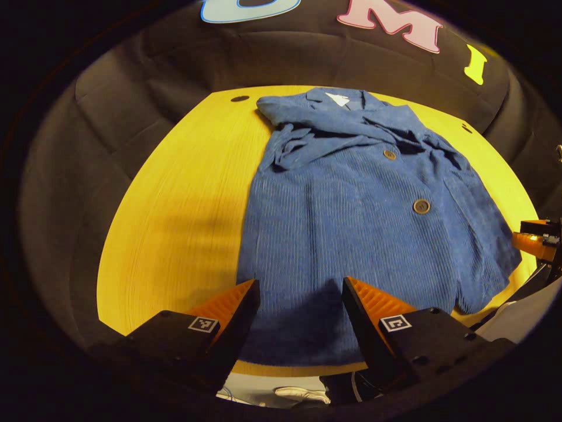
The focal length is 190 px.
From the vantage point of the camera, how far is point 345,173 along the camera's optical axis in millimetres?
218

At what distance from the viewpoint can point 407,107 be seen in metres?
0.336

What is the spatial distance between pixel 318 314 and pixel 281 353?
5.3cm

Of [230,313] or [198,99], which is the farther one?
[198,99]

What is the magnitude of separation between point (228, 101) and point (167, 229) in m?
0.458

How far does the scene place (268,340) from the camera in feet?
0.403

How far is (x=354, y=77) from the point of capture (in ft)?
1.462

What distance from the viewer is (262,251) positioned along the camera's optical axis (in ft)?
0.574

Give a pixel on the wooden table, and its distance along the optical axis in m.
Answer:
[176,223], 0.205 m

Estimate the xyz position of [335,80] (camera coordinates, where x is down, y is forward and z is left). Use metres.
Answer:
(-0.513, 0.473, -0.170)

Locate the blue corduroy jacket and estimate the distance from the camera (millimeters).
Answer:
(357, 217), 183 millimeters

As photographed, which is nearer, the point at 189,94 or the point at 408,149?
the point at 408,149

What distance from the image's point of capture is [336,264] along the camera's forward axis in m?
0.159

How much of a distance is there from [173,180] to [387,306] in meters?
0.307

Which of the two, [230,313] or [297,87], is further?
[297,87]

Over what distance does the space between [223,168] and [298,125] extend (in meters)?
0.133

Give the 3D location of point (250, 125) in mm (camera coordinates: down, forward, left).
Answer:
(-191, 331, 64)

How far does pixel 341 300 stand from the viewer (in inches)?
5.50

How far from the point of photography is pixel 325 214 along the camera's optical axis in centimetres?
18.8
